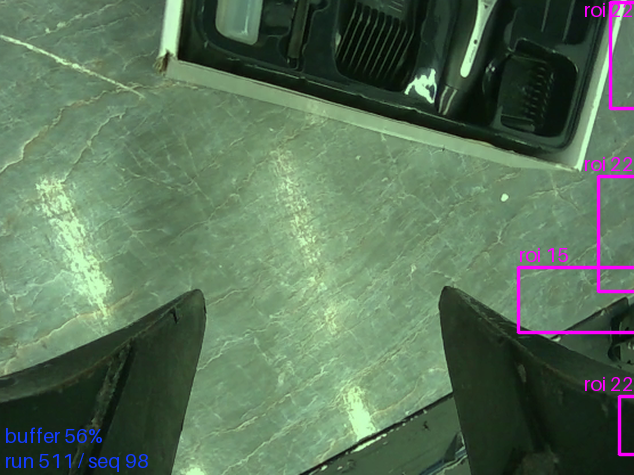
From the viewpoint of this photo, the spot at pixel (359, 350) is 337 mm away.
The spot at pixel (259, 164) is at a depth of 283 mm.
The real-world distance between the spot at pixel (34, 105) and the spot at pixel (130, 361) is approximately 203 mm.
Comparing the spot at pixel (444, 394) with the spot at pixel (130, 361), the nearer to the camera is the spot at pixel (130, 361).
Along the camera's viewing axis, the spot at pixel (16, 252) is 245 mm out.
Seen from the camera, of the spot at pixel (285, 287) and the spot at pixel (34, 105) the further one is the spot at pixel (285, 287).
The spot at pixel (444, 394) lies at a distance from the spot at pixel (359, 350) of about 99 mm.
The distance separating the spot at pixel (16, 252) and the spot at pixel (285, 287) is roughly 157 mm.
